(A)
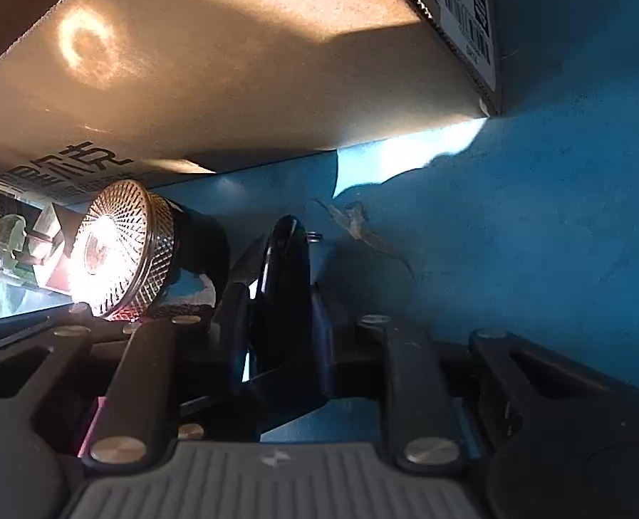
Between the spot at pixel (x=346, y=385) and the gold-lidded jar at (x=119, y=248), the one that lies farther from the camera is the gold-lidded jar at (x=119, y=248).
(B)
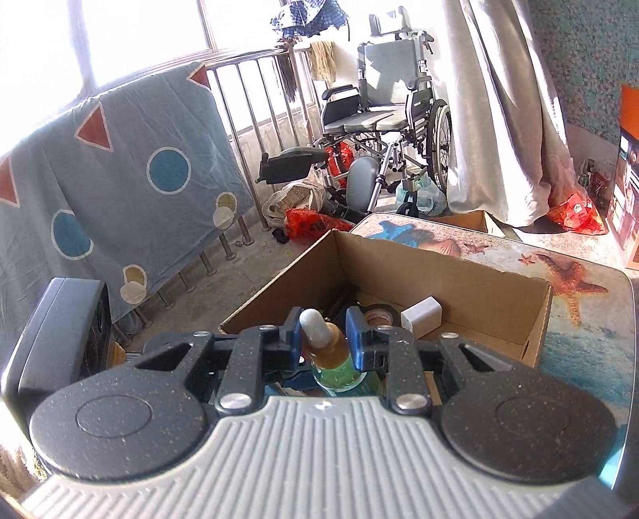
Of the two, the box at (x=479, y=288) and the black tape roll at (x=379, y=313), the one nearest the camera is the box.
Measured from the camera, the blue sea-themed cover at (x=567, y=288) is 14.8 inches away.
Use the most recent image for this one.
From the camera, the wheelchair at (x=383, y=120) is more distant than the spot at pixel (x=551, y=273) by 35.6 inches.
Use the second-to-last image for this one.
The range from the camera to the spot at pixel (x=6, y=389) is 2.8 inches.
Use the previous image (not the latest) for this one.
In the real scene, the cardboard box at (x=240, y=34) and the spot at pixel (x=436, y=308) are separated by 3.9 inches, point to point.
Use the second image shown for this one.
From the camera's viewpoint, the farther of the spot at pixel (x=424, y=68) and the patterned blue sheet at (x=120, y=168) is the spot at pixel (x=424, y=68).
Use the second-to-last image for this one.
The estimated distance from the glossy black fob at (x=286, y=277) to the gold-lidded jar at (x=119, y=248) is 3.3 inches.
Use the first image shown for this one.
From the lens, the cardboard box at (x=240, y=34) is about 5.2 inches away.
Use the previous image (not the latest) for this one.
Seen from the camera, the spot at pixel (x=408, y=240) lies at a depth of 6.9 inches.
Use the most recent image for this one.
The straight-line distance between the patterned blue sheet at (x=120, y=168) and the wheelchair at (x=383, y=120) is 48.0 inches.
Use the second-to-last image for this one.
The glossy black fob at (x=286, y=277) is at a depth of 5.7 inches.
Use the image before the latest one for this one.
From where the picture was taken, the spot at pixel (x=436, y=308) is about 6.4 inches away.
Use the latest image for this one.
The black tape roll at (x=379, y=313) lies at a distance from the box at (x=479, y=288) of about 6.1 inches.
